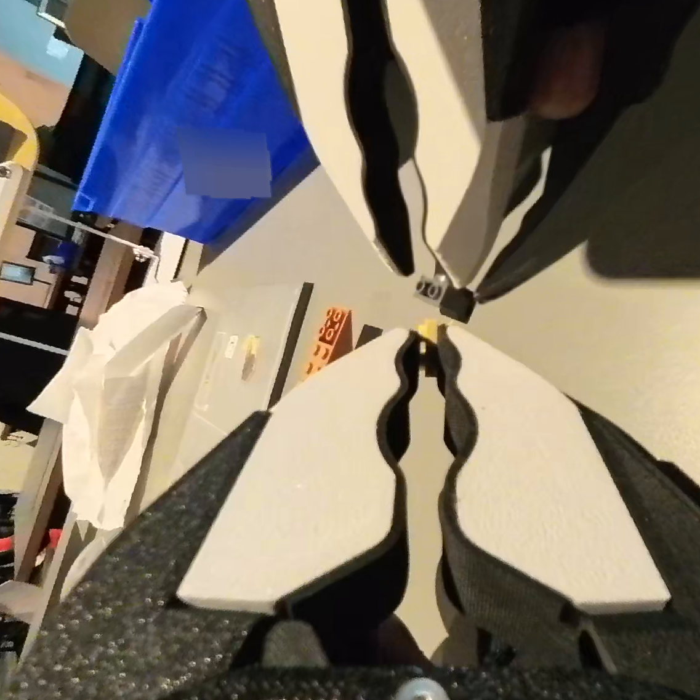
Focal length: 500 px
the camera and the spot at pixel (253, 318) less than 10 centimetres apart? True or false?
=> False
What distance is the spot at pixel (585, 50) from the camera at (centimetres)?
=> 11.7 centimetres
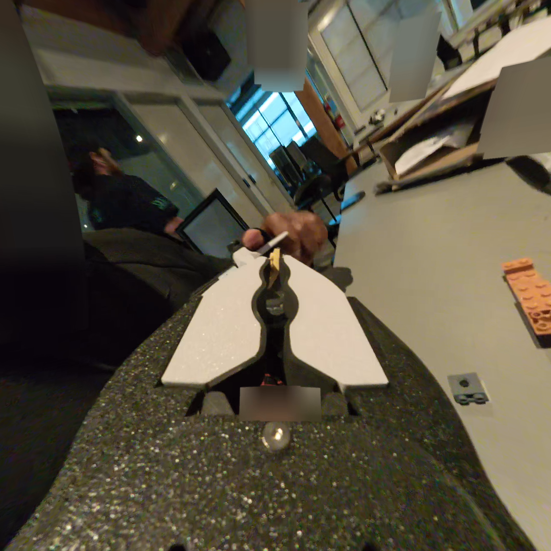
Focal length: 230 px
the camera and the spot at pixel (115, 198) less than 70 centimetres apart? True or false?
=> False
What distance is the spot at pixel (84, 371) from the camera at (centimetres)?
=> 23.3 centimetres
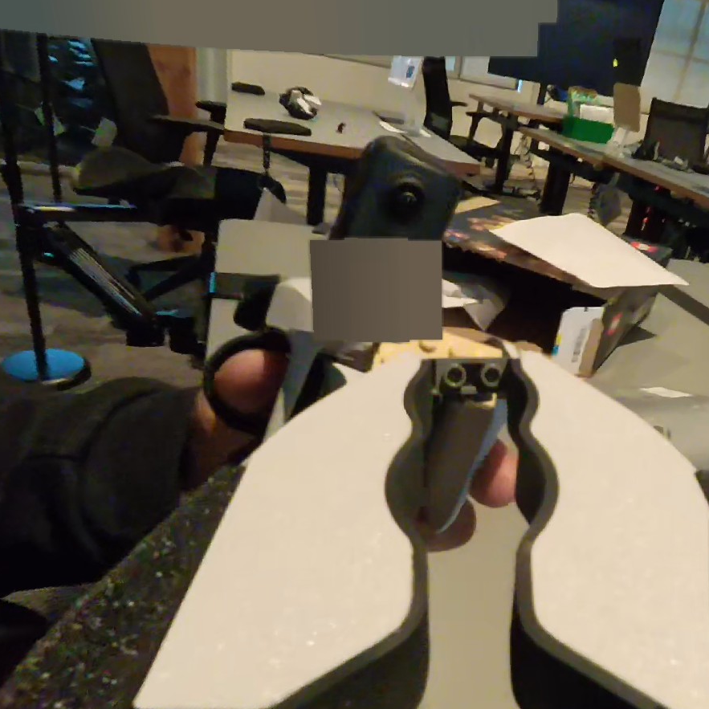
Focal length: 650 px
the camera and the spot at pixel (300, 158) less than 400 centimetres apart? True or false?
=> True
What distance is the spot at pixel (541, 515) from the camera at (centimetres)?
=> 8.3 centimetres
